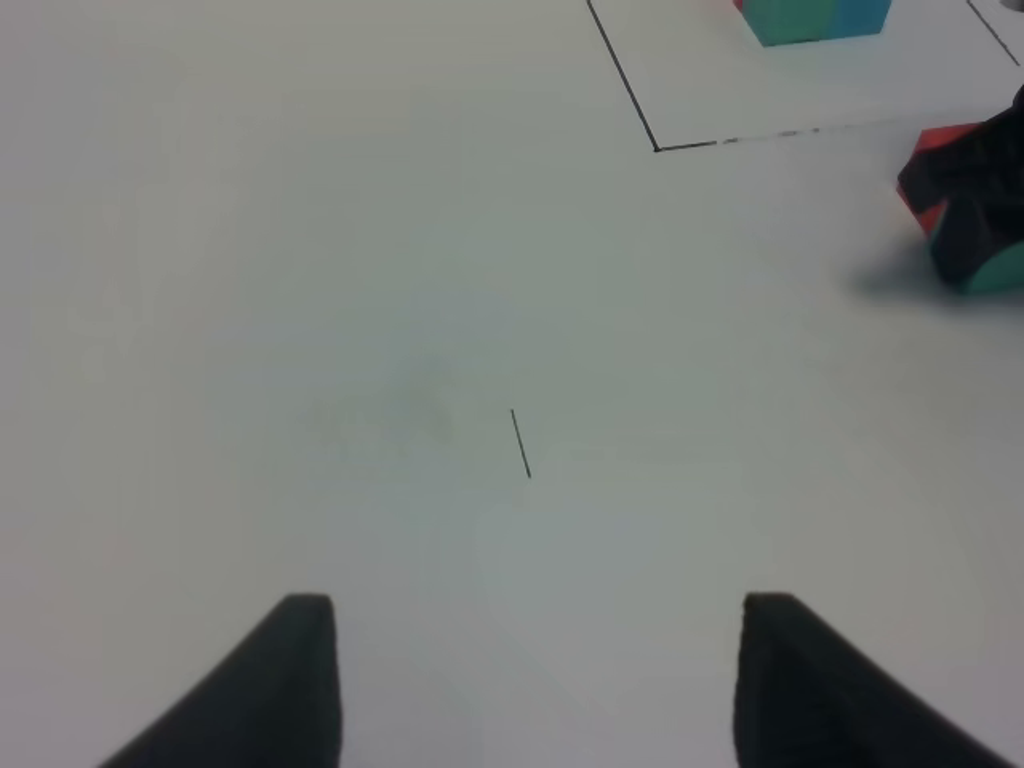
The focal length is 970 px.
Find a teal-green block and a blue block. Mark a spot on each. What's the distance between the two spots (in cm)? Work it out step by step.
Teal-green block: pixel (780, 23), depth ≈ 59.3 cm
Blue block: pixel (852, 23), depth ≈ 59.6 cm
Difference in the image plane ≈ 4.4 cm
Depth difference = 59.6 - 59.3 = 0.3 cm
Distance = √(difference in the image plane² + depth difference²) = √(4.4² + 0.3²) = 4.4 cm
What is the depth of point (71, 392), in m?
0.433
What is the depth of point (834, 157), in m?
0.531
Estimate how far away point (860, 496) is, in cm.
40.5
